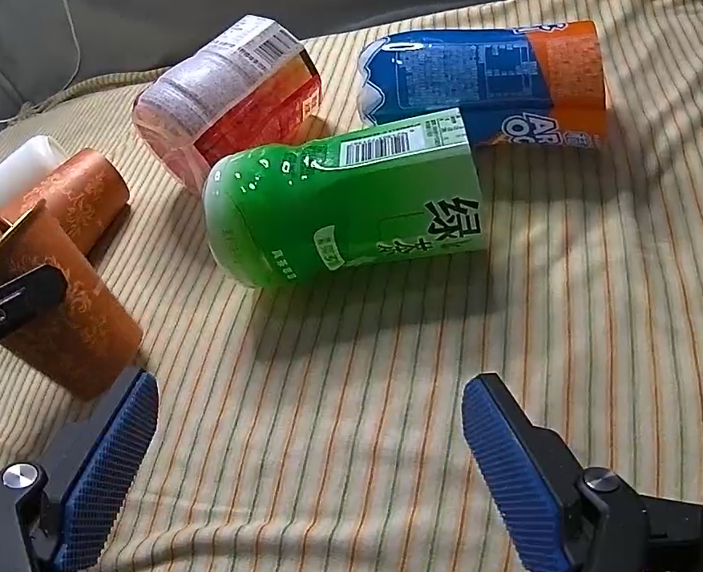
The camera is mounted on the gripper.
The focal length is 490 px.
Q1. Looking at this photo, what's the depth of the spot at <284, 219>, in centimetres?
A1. Approx. 19.8 centimetres

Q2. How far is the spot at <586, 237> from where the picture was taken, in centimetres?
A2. Approx. 20.7 centimetres

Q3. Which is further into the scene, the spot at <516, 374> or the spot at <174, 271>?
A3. The spot at <174, 271>

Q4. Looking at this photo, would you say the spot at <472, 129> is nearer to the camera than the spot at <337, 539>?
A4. No

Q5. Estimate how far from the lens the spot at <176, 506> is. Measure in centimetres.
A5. Approx. 19.5 centimetres

